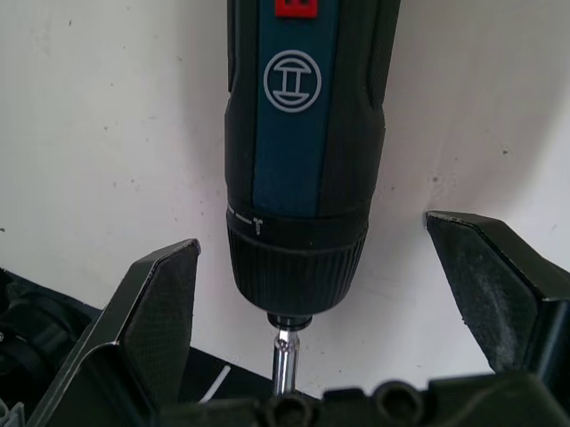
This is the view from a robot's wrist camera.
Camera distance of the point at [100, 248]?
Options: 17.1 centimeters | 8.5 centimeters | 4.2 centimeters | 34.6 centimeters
17.1 centimeters
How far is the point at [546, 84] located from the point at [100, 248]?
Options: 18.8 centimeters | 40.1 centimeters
18.8 centimeters
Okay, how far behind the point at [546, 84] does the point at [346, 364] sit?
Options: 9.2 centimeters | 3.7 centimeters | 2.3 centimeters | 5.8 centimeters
5.8 centimeters
